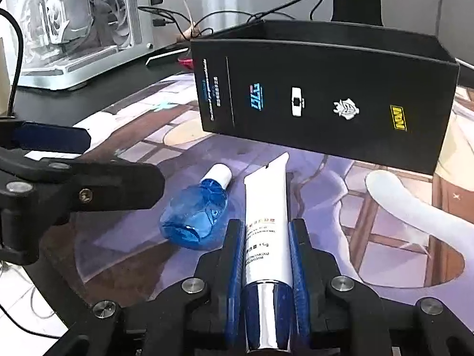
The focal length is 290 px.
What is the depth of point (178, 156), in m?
0.199
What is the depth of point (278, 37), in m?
0.278
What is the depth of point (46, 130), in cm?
15.4
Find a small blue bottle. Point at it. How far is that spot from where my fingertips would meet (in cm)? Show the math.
Where the fingertips would meet: pixel (267, 237), depth ≈ 12.9 cm
Small blue bottle: pixel (197, 212), depth ≈ 14.1 cm
Forward = object depth - fingertip depth = 14.1 - 12.9 = 1.2 cm
Right of the fingertips ≈ -3.4 cm
Down from the fingertips ≈ -0.9 cm
Distance = √(forward² + right² + down²) = √(1.2² + (-3.4)² + (-0.9)²) = 3.7 cm
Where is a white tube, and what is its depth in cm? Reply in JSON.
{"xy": [264, 207], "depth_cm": 12.5}
